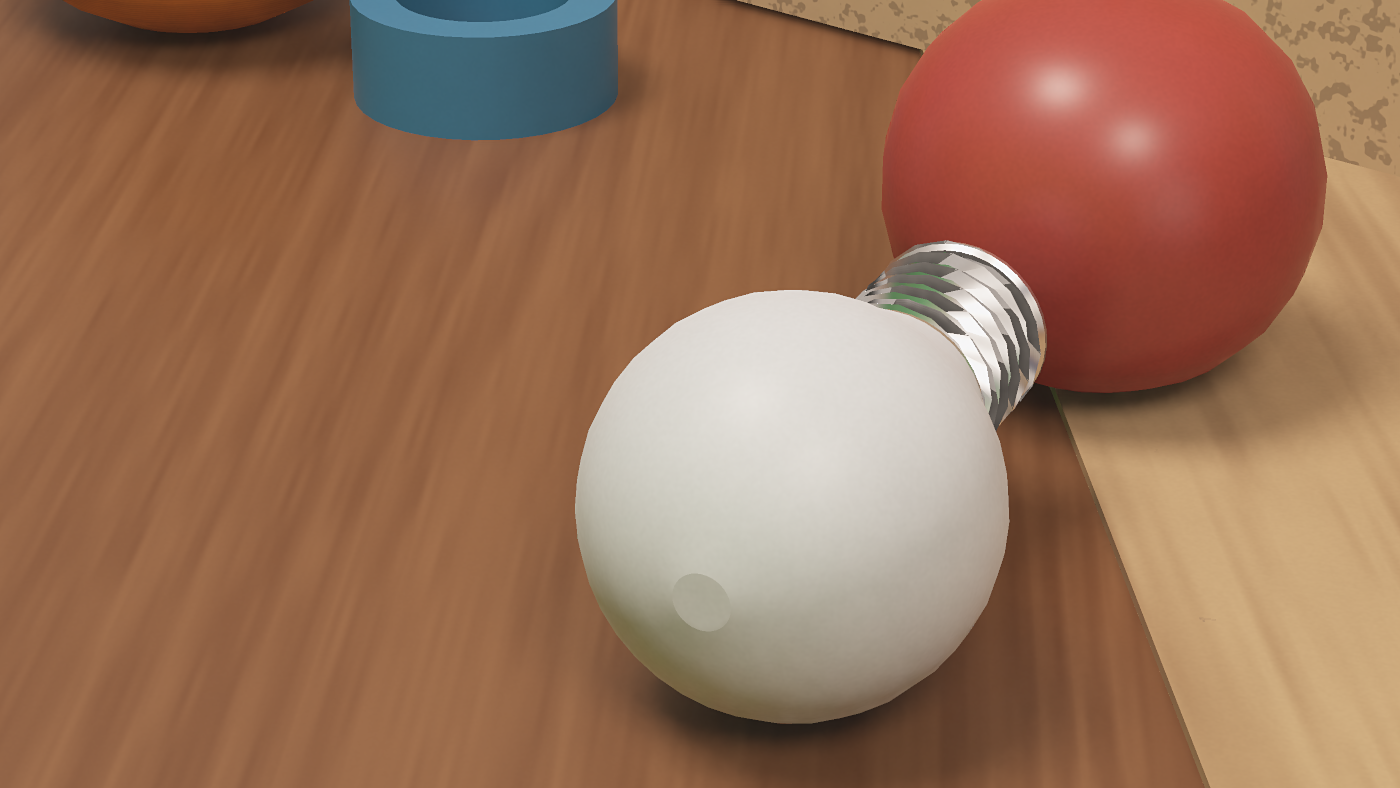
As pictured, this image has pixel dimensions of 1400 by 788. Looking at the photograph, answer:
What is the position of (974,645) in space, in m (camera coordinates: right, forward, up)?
(0.035, 0.417, -0.032)

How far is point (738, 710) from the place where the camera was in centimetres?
38.7

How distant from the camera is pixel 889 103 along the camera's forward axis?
23.25 inches

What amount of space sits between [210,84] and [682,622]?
252 mm

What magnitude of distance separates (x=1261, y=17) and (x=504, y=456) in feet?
0.571

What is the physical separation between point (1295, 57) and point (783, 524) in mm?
224

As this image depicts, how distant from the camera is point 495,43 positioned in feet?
1.857

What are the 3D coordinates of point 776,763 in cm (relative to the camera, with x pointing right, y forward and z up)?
(0.9, 39.2, -4.4)

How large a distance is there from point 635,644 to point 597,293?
13.6 centimetres

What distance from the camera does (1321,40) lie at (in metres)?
0.556

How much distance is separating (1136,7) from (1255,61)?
1.8 centimetres

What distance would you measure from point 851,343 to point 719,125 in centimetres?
20.6

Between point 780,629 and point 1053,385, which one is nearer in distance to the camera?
point 780,629

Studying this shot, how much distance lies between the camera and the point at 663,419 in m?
0.377

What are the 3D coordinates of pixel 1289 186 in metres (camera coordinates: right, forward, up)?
(0.082, 0.454, 0.029)

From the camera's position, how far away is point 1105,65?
17.63 inches

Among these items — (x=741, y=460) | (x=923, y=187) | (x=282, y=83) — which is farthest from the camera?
(x=282, y=83)

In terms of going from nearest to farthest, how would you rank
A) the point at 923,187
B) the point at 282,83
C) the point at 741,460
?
the point at 741,460 < the point at 923,187 < the point at 282,83

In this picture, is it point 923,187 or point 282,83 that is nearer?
point 923,187

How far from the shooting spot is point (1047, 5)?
0.459 metres

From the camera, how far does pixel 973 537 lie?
380mm

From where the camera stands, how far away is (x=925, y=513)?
374 millimetres
